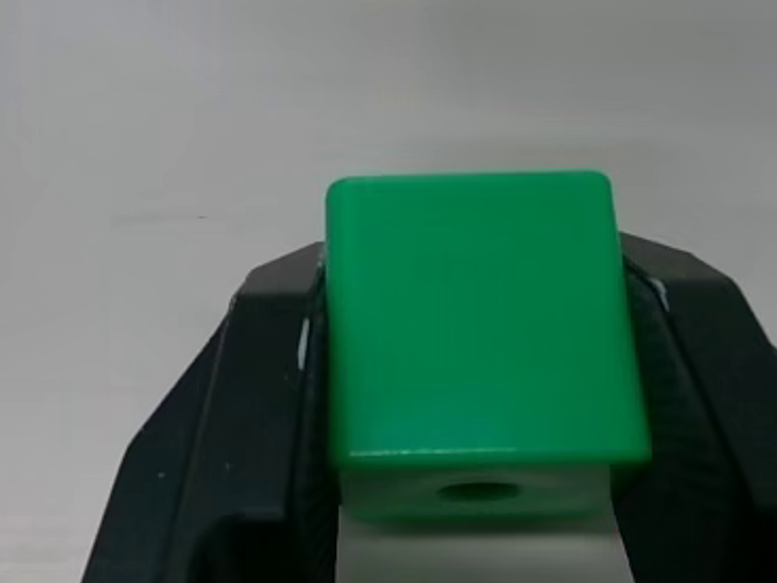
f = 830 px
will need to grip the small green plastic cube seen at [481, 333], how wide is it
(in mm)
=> Roughly 27 mm
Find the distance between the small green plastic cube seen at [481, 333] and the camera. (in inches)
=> Roughly 2.9 in
